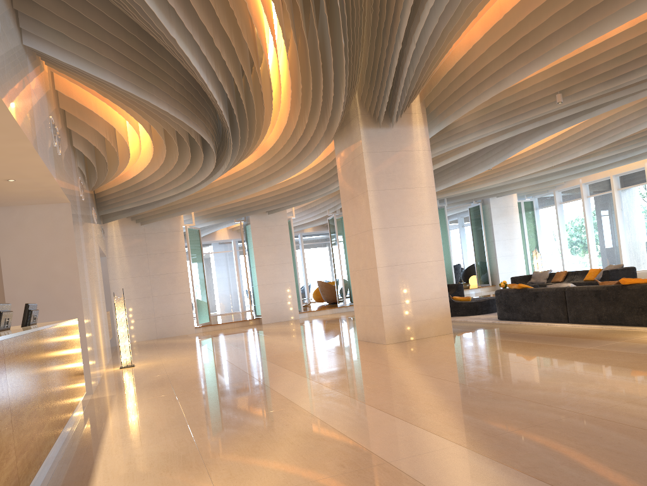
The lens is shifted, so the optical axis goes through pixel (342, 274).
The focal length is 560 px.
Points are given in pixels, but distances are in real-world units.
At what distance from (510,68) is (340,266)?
12.4 metres

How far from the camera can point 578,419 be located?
380cm

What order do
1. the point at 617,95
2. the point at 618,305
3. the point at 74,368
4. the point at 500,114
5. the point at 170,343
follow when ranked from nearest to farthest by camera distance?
1. the point at 74,368
2. the point at 618,305
3. the point at 617,95
4. the point at 500,114
5. the point at 170,343

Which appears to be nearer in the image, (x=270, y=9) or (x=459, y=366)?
(x=459, y=366)

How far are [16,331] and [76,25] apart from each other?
3123 mm

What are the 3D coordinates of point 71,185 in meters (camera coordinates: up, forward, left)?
(1.28, 8.03, 3.88)

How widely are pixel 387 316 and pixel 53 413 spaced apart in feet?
18.4

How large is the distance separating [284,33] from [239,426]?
4512 mm

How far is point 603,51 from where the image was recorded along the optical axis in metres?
7.80

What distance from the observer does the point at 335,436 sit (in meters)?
4.09

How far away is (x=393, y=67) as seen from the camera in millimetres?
6660

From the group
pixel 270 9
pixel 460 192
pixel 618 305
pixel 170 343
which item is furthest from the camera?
pixel 460 192

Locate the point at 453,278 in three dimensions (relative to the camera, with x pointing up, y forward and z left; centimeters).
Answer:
(-10, 2089, -414)

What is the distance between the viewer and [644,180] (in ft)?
58.9

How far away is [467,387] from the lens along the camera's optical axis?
519 cm

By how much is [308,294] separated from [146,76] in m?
20.2

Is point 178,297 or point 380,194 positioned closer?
point 380,194

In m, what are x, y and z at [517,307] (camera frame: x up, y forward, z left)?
(-0.56, 9.91, -3.08)

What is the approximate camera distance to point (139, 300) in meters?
17.1

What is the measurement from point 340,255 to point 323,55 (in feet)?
37.3

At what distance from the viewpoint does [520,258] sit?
21.6 meters

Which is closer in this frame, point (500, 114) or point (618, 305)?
point (618, 305)

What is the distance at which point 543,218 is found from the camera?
73.8 feet
